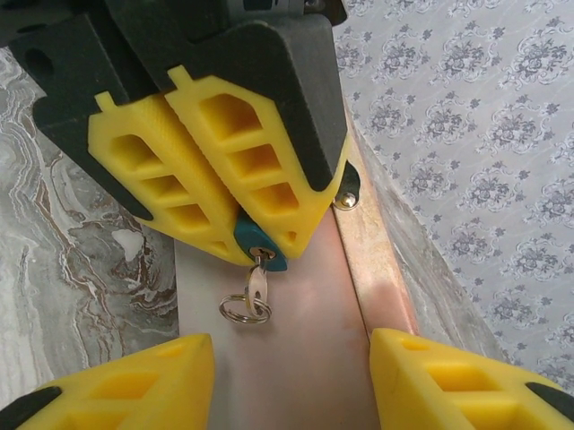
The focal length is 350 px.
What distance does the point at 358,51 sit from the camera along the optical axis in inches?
20.46

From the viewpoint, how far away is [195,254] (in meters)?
0.133

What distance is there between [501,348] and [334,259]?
0.498 m

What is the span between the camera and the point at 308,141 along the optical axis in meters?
0.070

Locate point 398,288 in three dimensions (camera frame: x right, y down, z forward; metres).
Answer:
(0.033, 0.022, 0.105)

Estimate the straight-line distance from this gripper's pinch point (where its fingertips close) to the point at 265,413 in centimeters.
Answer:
2.8

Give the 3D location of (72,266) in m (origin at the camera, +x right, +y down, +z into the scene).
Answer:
(-0.121, 0.029, 0.194)

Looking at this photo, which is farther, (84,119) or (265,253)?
(265,253)

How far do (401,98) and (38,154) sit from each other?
448 mm

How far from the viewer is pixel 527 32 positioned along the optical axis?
15.64 inches

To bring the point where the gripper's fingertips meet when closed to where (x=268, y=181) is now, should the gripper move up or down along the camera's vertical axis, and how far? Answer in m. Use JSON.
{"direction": "up", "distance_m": 0.043}

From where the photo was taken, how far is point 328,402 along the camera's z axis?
10.0 centimetres

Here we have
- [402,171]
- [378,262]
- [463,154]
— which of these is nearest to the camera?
[378,262]

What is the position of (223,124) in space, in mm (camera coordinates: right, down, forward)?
(-14, -19, 73)

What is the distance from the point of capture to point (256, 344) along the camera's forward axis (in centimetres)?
11.3

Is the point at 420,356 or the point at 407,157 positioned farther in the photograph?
the point at 407,157

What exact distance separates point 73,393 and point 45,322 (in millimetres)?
140

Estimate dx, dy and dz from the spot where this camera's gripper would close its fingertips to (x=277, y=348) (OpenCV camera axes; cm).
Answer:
(-0.5, 0.7, 1.6)

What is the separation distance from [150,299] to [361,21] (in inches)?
18.83

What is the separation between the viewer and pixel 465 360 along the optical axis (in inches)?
2.84

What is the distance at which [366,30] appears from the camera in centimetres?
50.2

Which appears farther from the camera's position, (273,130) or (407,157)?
(407,157)

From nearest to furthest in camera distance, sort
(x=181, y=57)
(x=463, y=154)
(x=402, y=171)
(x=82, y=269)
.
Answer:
(x=181, y=57) → (x=82, y=269) → (x=463, y=154) → (x=402, y=171)

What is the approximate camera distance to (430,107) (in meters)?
0.481

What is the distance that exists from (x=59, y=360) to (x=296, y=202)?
162 mm

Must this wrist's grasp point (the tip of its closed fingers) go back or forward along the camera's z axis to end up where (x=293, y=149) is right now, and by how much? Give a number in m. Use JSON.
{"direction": "back", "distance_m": 0.021}

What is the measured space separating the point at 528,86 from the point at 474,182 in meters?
0.129
